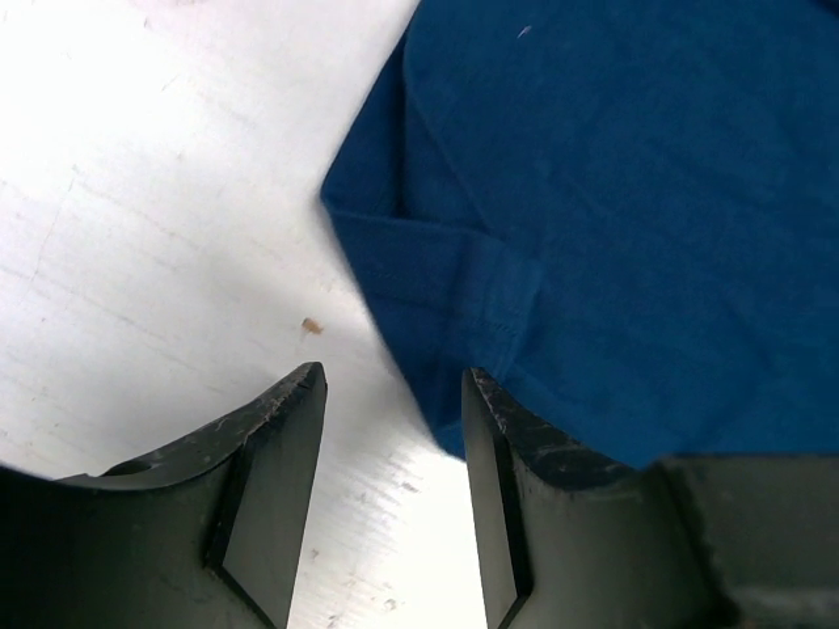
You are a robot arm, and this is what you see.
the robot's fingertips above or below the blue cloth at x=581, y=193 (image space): Below.
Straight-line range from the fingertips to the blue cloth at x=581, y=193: 3.8 inches.
